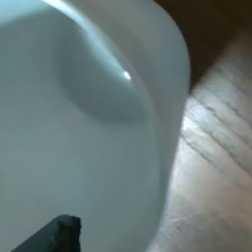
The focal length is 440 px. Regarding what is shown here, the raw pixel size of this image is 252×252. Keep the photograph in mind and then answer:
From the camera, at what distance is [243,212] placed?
174 mm

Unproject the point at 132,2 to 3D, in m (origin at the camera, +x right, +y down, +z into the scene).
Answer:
(0.002, -0.040, 0.138)

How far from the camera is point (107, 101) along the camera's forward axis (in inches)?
6.71

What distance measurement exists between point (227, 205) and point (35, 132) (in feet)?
0.261

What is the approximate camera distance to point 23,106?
157mm

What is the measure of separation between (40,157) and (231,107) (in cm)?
6.9

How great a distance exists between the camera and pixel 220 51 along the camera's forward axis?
6.02 inches

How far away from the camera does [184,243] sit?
188 millimetres

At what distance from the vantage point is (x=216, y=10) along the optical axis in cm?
14.8

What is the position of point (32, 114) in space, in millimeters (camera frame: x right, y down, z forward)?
(-32, -4, 159)

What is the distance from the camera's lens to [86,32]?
0.166 m

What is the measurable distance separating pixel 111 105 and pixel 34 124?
0.098 ft

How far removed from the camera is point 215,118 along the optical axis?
6.43 inches

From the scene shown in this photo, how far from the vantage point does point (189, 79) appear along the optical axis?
157 millimetres

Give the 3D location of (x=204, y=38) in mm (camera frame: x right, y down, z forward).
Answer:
(28, -32, 153)
